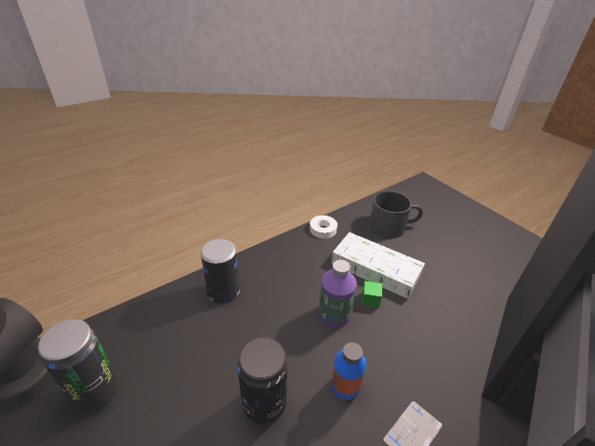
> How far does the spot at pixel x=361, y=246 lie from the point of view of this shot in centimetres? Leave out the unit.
86.1
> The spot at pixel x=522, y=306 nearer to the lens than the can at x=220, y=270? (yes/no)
Yes
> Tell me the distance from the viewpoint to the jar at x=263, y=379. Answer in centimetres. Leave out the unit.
51.1
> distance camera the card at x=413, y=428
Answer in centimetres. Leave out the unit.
59.3
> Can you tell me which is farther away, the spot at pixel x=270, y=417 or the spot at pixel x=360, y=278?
spot at pixel x=360, y=278
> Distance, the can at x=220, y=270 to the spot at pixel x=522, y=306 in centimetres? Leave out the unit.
51.5
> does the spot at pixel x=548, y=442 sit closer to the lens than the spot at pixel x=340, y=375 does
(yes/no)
Yes
